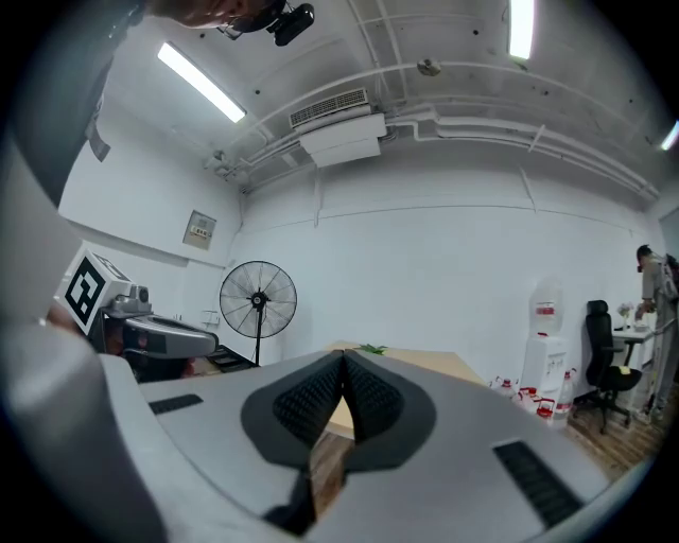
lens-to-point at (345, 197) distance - 1.91m
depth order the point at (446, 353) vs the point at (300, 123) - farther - The point at (300, 123)
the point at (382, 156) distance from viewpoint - 1.85m
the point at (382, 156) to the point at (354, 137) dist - 0.57m
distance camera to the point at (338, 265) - 1.72m
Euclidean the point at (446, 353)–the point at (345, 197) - 1.96m
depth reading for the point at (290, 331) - 1.78m
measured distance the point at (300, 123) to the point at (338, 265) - 1.63m
